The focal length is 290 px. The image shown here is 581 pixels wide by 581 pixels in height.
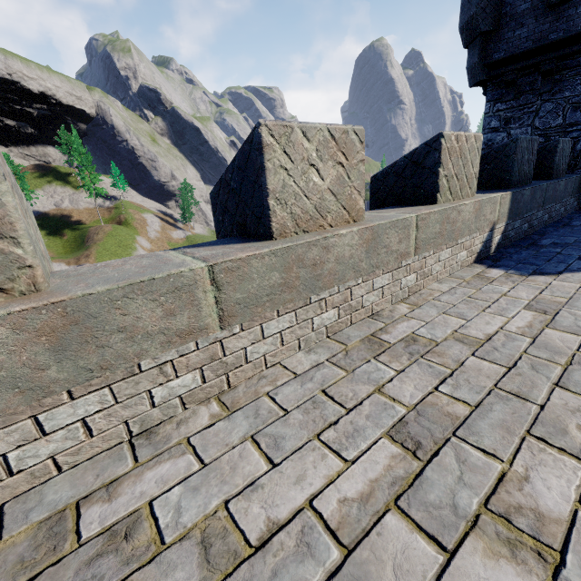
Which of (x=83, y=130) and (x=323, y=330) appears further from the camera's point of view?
(x=83, y=130)

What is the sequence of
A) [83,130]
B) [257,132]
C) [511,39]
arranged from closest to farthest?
[257,132]
[511,39]
[83,130]

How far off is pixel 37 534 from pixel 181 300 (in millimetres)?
1378

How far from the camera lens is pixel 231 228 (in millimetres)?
3215

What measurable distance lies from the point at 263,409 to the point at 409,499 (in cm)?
105

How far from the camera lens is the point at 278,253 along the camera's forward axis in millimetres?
2389

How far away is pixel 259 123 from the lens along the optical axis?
236 centimetres

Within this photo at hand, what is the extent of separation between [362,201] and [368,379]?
78.1 inches

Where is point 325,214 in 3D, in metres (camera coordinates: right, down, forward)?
(0.36, -0.78, 2.99)

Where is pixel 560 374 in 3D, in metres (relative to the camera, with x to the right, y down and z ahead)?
(2.06, 0.64, 2.22)

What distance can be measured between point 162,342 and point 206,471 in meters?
0.84

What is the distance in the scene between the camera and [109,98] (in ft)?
242

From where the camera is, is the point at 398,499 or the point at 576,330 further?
the point at 576,330

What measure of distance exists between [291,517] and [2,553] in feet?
4.58

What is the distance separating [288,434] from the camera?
6.17 feet

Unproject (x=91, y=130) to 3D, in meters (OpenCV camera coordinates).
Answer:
(-48.53, -39.02, 70.75)

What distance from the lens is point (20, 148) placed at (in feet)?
204

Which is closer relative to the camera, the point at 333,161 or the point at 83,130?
the point at 333,161

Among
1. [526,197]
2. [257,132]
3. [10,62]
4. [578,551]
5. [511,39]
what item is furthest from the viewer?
[10,62]

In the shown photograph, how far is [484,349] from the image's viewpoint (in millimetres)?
2574

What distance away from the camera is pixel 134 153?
7125cm

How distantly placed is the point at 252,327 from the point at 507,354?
85.3 inches

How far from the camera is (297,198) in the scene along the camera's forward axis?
2.73m
